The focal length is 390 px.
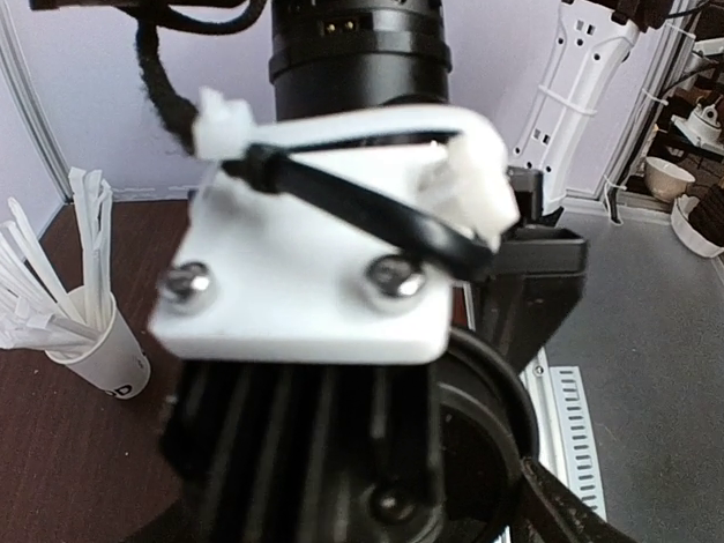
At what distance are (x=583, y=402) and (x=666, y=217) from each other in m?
0.461

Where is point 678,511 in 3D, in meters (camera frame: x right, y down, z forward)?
(0.338, 0.256, 0.263)

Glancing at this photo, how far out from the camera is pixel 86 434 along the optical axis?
1.078ft

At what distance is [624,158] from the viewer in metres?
0.513

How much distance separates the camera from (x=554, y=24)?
0.401 metres

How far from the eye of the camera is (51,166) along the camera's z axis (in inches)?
22.23

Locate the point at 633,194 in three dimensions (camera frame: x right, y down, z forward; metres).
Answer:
(0.515, -0.150, 0.607)

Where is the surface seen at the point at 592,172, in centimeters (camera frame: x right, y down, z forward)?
(38.4, -16.8, 55.7)

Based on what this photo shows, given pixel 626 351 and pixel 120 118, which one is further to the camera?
pixel 120 118

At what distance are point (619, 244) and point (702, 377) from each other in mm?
245

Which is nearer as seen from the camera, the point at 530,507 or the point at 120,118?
the point at 530,507

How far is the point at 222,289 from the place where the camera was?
0.046 m

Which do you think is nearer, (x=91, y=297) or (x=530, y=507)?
(x=530, y=507)

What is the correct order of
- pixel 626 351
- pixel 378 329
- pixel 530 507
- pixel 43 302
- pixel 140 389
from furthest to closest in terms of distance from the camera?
pixel 626 351 → pixel 140 389 → pixel 43 302 → pixel 530 507 → pixel 378 329

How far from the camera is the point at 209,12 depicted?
1.353 feet

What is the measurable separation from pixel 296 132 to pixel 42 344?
0.269 m

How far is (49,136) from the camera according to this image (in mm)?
532

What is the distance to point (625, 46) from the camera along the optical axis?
0.220m

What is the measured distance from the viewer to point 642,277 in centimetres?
47.6

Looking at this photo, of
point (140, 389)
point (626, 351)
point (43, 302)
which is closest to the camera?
point (43, 302)

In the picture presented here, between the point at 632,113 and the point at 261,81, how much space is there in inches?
21.92

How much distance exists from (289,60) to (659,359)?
20.59 inches

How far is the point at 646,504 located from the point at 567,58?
43.5 centimetres
